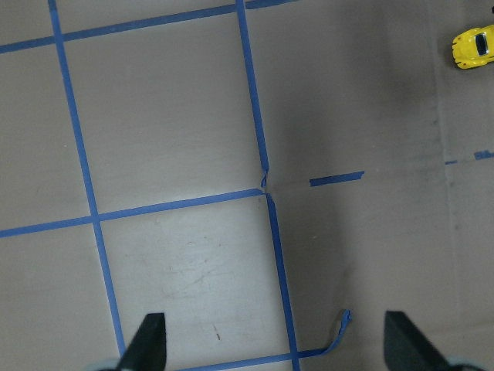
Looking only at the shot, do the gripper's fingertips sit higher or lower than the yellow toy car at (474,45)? lower
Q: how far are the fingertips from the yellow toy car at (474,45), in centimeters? 43.8
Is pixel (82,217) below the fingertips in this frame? no
